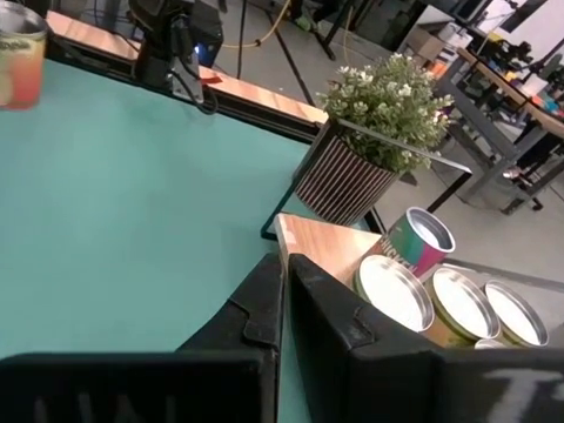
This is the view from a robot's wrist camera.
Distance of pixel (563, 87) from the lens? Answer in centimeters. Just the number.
296.8
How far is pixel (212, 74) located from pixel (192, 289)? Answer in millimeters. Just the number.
460
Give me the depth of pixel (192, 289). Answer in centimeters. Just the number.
37.4
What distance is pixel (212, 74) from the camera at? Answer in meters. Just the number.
0.694
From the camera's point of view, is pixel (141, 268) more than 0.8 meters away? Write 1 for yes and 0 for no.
0
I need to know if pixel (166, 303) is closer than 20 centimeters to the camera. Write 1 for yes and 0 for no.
0
